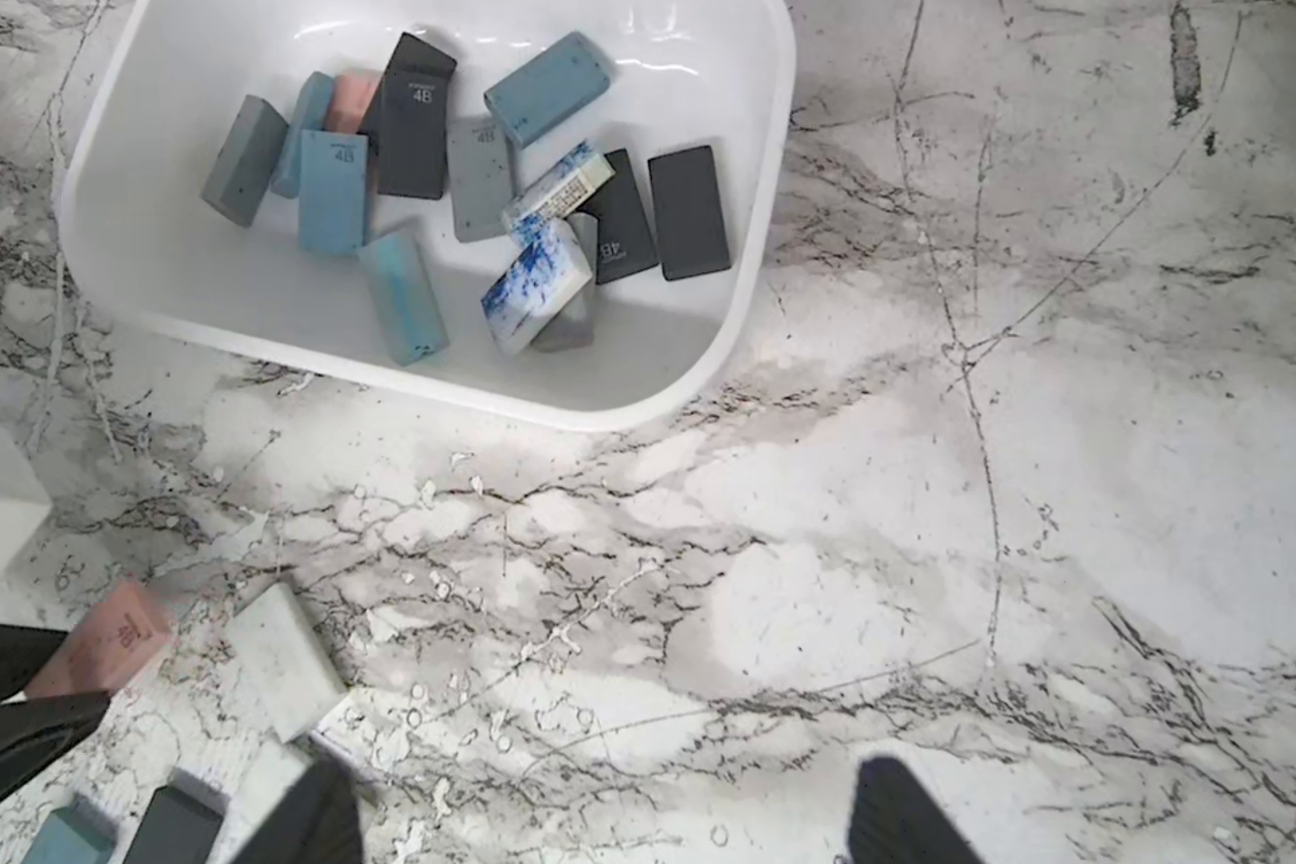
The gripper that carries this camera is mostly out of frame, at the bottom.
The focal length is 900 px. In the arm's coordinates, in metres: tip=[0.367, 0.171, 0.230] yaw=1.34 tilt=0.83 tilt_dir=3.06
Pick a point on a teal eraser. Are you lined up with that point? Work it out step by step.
Teal eraser: pixel (66, 861)
Where the gripper would land if lowered vertically: (720, 721)
Offset right in the image ~ -0.226 m
Offset up in the image ~ -0.047 m
Image right, in the arm's axes = (cos(yaw), sin(yaw)) = (cos(1.34), sin(1.34)) = (0.229, 0.973)
Image up, in the arm's axes = (-sin(yaw), cos(yaw)) = (-0.973, 0.229)
Move = offset right * image right + offset up * image up = -0.226 * (0.229, 0.973) + (-0.047) * (-0.973, 0.229) = (-0.006, -0.231) m
Goal = tip + move = (0.367, 0.171) + (-0.006, -0.231) = (0.361, -0.060) m
Distance to move = sqrt((-0.006)**2 + (-0.231)**2) = 0.231 m
Lined up (within 0.02 m)? 0.231 >= 0.02, so no
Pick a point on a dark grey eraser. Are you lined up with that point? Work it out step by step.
Dark grey eraser: pixel (235, 185)
Where the gripper would land if lowered vertically: (720, 721)
Offset right in the image ~ -0.187 m
Offset up in the image ~ 0.182 m
Image right, in the arm's axes = (cos(yaw), sin(yaw)) = (cos(1.34), sin(1.34)) = (0.229, 0.973)
Image up, in the arm's axes = (-sin(yaw), cos(yaw)) = (-0.973, 0.229)
Move = offset right * image right + offset up * image up = -0.187 * (0.229, 0.973) + 0.182 * (-0.973, 0.229) = (-0.220, -0.140) m
Goal = tip + move = (0.367, 0.171) + (-0.220, -0.140) = (0.147, 0.031) m
Distance to move = sqrt((-0.220)**2 + (-0.140)**2) = 0.261 m
Lined up (within 0.02 m)? 0.261 >= 0.02, so no
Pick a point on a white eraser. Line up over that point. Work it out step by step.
White eraser: pixel (298, 683)
Where the gripper would land if lowered vertically: (720, 721)
Offset right in the image ~ -0.146 m
Offset up in the image ~ 0.009 m
Image right, in the arm's axes = (cos(yaw), sin(yaw)) = (cos(1.34), sin(1.34)) = (0.229, 0.973)
Image up, in the arm's axes = (-sin(yaw), cos(yaw)) = (-0.973, 0.229)
Move = offset right * image right + offset up * image up = -0.146 * (0.229, 0.973) + 0.009 * (-0.973, 0.229) = (-0.042, -0.140) m
Goal = tip + move = (0.367, 0.171) + (-0.042, -0.140) = (0.325, 0.031) m
Distance to move = sqrt((-0.042)**2 + (-0.140)**2) = 0.146 m
Already lined up (within 0.02 m)? 0.146 >= 0.02, so no
